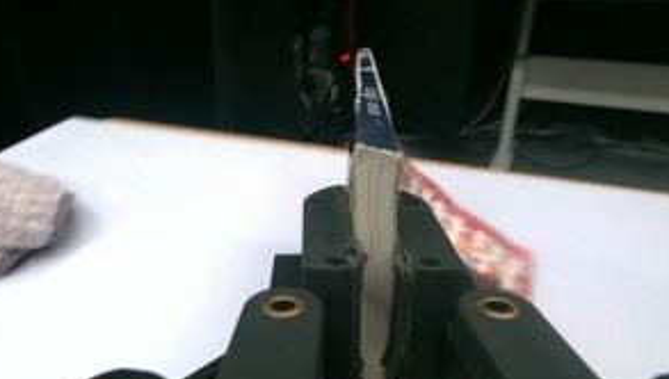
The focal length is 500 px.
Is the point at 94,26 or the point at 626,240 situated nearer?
the point at 626,240

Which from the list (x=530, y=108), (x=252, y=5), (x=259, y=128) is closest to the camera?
(x=252, y=5)

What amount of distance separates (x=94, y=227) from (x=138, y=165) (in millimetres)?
107

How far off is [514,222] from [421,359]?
331 mm

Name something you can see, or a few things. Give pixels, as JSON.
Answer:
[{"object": "red printed leaf", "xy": [466, 238]}, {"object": "pale page block", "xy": [366, 183]}]

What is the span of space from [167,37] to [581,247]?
1346mm

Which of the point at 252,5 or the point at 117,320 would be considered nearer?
the point at 117,320

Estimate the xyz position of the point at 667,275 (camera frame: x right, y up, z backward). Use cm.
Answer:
(22.1, -5.7, -33.0)

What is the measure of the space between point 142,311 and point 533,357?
0.961 ft

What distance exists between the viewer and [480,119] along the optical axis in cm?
197.4

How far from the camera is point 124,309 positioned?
31.1 centimetres

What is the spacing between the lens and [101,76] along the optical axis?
135.9cm

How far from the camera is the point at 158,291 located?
32.6cm

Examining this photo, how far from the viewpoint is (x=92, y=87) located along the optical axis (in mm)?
1349

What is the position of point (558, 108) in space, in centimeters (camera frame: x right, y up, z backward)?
(91.6, 33.0, -207.2)

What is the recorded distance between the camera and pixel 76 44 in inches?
50.72

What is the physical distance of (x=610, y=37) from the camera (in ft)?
5.62

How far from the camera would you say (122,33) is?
135.7 cm
